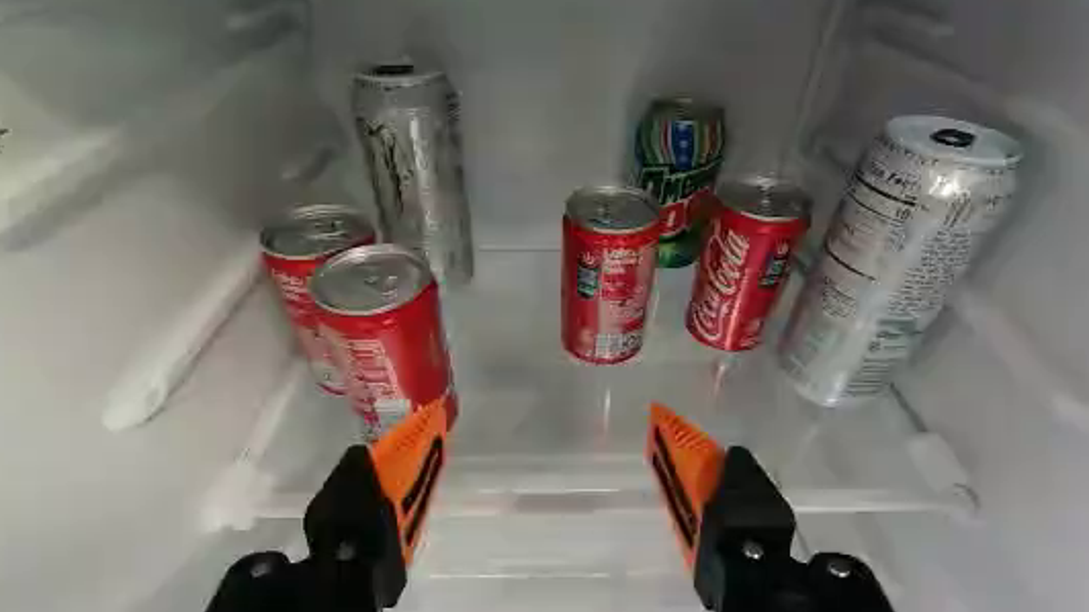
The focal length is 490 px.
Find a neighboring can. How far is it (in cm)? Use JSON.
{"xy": [930, 189], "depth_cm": 20.8}
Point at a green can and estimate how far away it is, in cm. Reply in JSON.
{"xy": [680, 132], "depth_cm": 33.6}
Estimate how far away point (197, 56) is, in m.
0.232
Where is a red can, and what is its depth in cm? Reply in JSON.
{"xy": [613, 224], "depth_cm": 26.4}
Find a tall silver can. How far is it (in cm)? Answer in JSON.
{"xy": [402, 103], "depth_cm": 28.6}
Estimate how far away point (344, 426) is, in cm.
29.7
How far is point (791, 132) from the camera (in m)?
0.389
